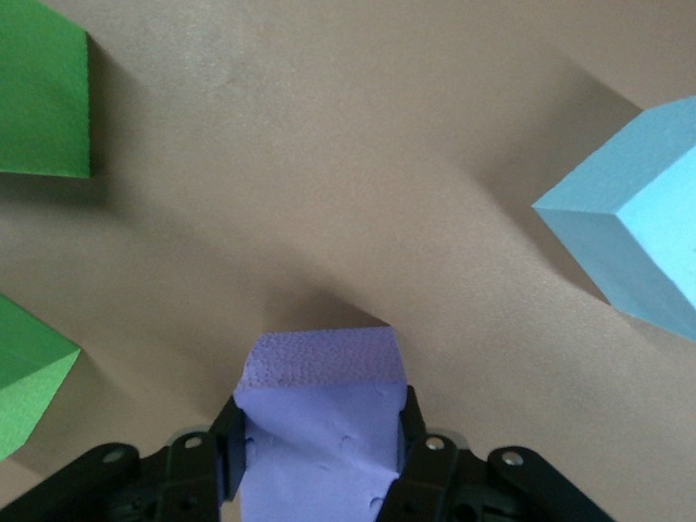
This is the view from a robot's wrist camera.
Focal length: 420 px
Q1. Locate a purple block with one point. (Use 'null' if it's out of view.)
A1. <322, 430>

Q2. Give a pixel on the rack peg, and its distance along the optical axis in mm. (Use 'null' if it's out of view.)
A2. null

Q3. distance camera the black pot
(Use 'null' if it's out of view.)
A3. null

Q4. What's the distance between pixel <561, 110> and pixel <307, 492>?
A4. about 177 mm

